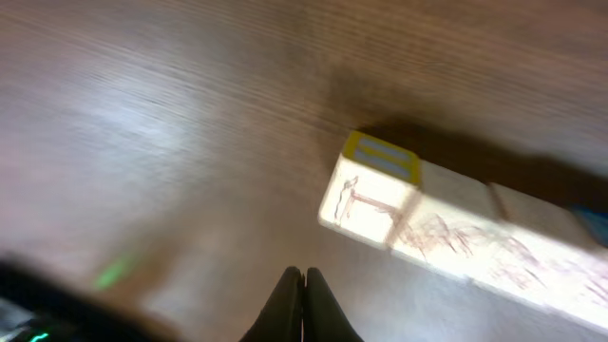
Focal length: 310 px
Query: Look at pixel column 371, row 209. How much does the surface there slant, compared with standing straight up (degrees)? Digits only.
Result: 88
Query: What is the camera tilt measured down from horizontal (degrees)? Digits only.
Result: 59
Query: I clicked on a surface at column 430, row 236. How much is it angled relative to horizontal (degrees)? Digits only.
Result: 2
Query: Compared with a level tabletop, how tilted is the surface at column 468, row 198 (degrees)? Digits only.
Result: 90
